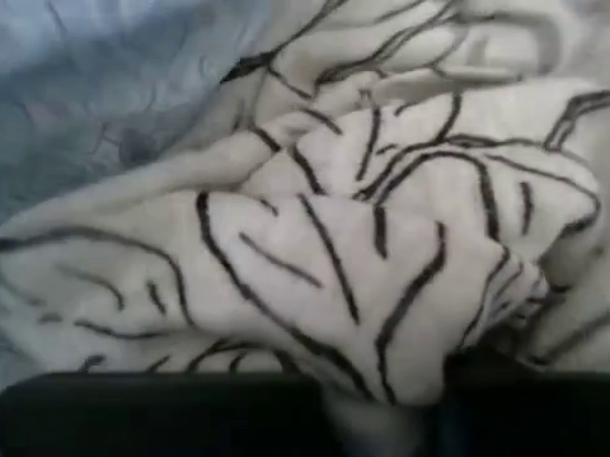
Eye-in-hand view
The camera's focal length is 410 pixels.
How far do you reckon the spot at pixel column 453, row 184 is from the spot at pixel column 463, row 334? Answer in inches. Don't use digits.
Answer: one inch
At what distance from the camera does the spot at pixel column 268, row 339 appear? Answer in inches. Don't use digits.
Answer: three inches
Please estimate how far the spot at pixel column 268, row 339 lies from the spot at pixel column 226, row 97. Answer in inches. Don't use digits.
Answer: three inches
